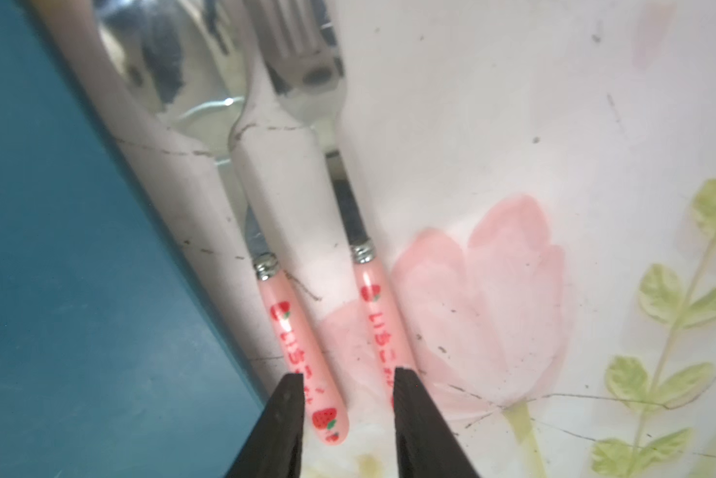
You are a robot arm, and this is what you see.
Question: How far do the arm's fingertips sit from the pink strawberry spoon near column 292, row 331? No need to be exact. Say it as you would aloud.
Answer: Thirty-three millimetres

